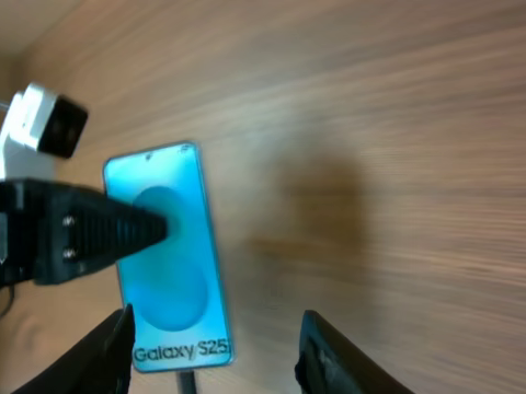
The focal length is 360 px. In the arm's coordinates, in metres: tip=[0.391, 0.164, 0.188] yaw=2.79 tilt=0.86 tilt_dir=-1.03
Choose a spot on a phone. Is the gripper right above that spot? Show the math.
Phone: pixel (152, 178)
Spot straight below the gripper: (413, 262)
Error right in the image ~ -0.122 m
Error up in the image ~ 0.054 m
Image right, in the arm's axes = (cos(yaw), sin(yaw)) = (cos(2.79), sin(2.79)) = (-0.939, 0.344)
Image up, in the arm's axes = (-sin(yaw), cos(yaw)) = (-0.344, -0.939)
Move = error right * image right + error up * image up = -0.122 * (-0.939, 0.344) + 0.054 * (-0.344, -0.939) = (0.096, -0.093) m
New position = tip + move = (0.391, 0.164) + (0.096, -0.093) = (0.487, 0.071) m
Distance to move = sqrt(0.096**2 + (-0.093)**2) = 0.134 m
Lined up (within 0.02 m)? 0.134 >= 0.02, so no
